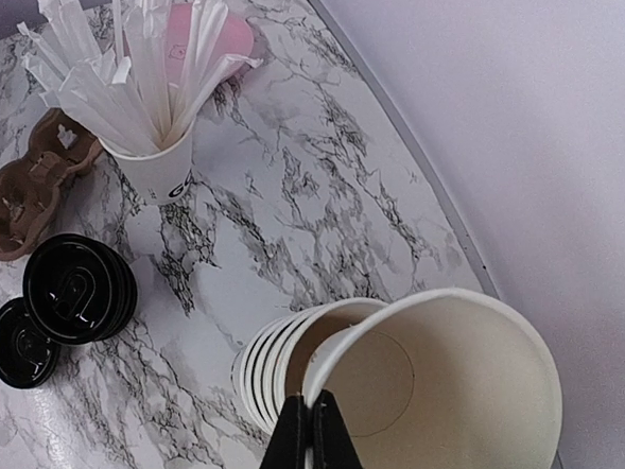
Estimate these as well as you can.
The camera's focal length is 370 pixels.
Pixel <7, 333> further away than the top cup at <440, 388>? Yep
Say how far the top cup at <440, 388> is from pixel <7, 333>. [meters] 0.380
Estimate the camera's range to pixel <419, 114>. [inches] 18.0
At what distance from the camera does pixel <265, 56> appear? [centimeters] 48.1
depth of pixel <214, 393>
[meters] 0.308
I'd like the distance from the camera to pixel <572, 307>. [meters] 0.315
